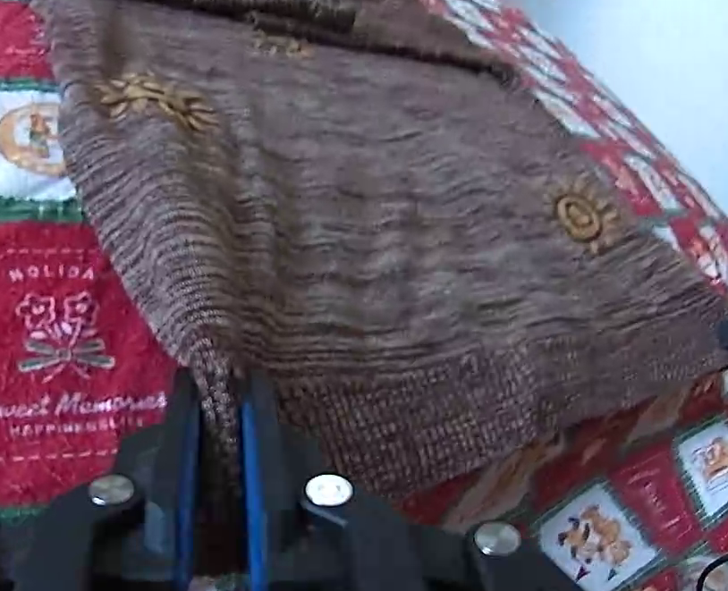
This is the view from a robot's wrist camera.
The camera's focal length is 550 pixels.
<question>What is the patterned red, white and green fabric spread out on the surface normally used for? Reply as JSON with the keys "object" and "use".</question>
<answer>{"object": "patterned red, white and green fabric", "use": "covering a surface such as a bed or table"}</answer>
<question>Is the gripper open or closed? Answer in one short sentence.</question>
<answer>The gripper is mostly closed, with its jaws pinched around some fabric.</answer>
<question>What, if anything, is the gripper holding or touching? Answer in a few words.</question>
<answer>The ribbed edge of a brown knit garment</answer>
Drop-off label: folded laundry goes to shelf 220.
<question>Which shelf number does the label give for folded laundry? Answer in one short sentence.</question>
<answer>The label gives shelf 220 for folded laundry.</answer>
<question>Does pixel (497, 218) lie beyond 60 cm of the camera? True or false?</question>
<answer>False.</answer>
